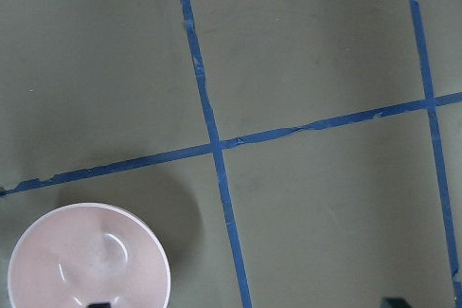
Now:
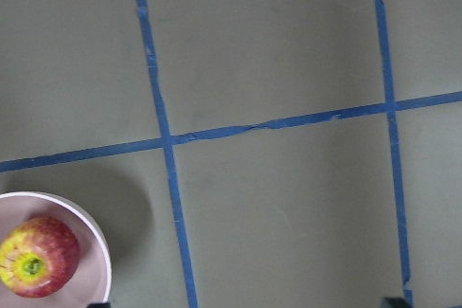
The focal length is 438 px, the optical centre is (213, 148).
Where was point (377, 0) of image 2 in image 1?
[412, 2]
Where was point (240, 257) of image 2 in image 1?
[292, 256]
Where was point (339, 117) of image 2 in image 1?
[381, 115]
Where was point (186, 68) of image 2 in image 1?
[232, 76]
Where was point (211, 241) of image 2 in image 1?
[262, 241]
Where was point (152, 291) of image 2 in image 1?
[207, 293]
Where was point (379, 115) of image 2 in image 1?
[419, 111]
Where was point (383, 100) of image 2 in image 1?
[423, 97]
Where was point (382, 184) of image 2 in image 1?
[427, 178]
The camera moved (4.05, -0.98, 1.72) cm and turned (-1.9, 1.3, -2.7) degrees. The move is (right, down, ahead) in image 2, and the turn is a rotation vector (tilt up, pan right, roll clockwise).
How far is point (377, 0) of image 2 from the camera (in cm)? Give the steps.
Same point in image 1: (412, 2)
Lens distortion: small
Corrected for the turn = (412, 2) rotated by (1.9, -1.3, 2.7) degrees = (409, -3)
Parallax in x = 409 - 377 = 32 px
Pixels from centre = 409 - 213 = 196 px
Depth = (focal length × move right - pixels from centre × move ahead) / parallax = (438 × 4.05 - 196 × 1.72) / 32 = (1773.9 - 337.12) / 32 = 1436.78 / 32 = 44.9 cm
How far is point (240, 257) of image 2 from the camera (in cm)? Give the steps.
Same point in image 1: (292, 256)
Lens distortion: small
Corrected for the turn = (292, 256) rotated by (1.9, -1.3, 2.7) degrees = (276, 244)
Parallax in x = 276 - 240 = 36 px
Pixels from centre = 276 - 213 = 63 px
Depth = (focal length × move right - pixels from centre × move ahead) / parallax = (438 × 4.05 - 63 × 1.72) / 36 = (1773.9 - 108.36) / 36 = 1665.54 / 36 = 46.3 cm
